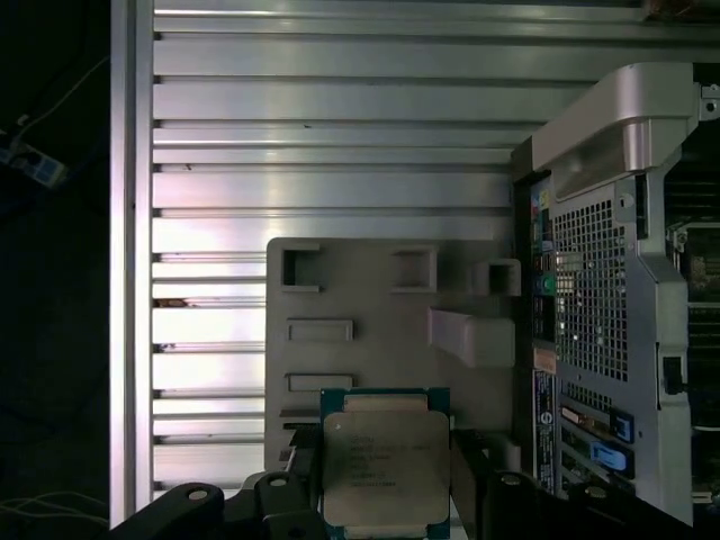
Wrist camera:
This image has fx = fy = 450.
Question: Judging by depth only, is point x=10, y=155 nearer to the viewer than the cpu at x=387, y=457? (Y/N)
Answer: N

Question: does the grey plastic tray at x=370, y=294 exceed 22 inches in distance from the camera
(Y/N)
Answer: N

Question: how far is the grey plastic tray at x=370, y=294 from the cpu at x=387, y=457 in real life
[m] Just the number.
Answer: 0.25

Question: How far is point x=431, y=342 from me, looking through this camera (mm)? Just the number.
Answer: 390

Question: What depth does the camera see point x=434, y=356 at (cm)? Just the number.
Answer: 39

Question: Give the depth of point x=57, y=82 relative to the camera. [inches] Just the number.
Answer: 47

